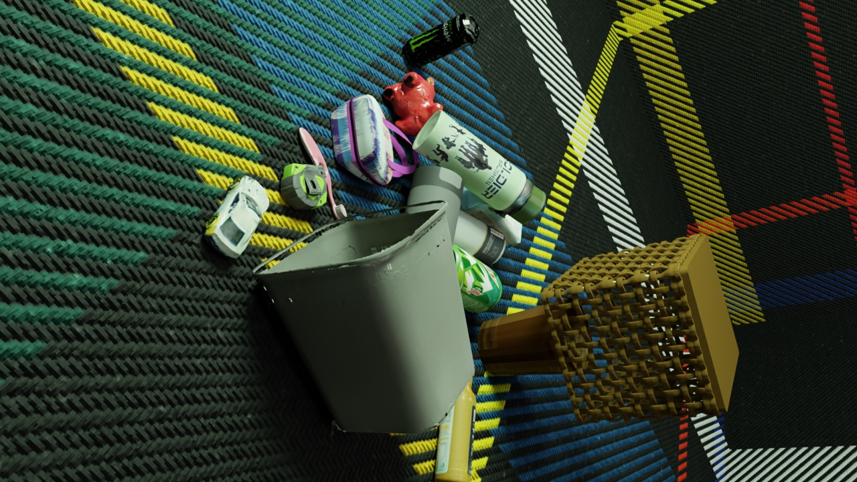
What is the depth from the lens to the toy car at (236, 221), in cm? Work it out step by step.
Edge pixels: (260, 183), (217, 250)
Physical span across the view ~ 8.9 cm
Apparent span = sqrt((260 - 217)**2 + (250 - 183)**2) = 80 px
Focal length ~ 610 px
Depth = focal length * physical span / apparent span = 610 * 8.9 / 80 = 67.9 cm
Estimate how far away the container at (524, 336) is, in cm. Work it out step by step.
Edge pixels: (477, 342), (553, 342)
Physical span across the view ~ 13.3 cm
Apparent span = 553 - 477 = 76 px
Depth = focal length * physical span / apparent span = 610 * 13.3 / 76 = 106.8 cm
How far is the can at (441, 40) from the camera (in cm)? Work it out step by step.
Edge pixels: (403, 57), (478, 23)
Physical span across the view ~ 14.4 cm
Apparent span = sqrt((478 - 403)**2 + (57 - 23)**2) = 82 px
Depth = focal length * physical span / apparent span = 610 * 14.4 / 82 = 107.1 cm
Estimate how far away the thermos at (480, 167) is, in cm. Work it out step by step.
Edge pixels: (423, 126), (538, 213)
Physical span across the view ~ 23.4 cm
Apparent span = sqrt((538 - 423)**2 + (213 - 126)**2) = 144 px
Depth = focal length * physical span / apparent span = 610 * 23.4 / 144 = 99.1 cm
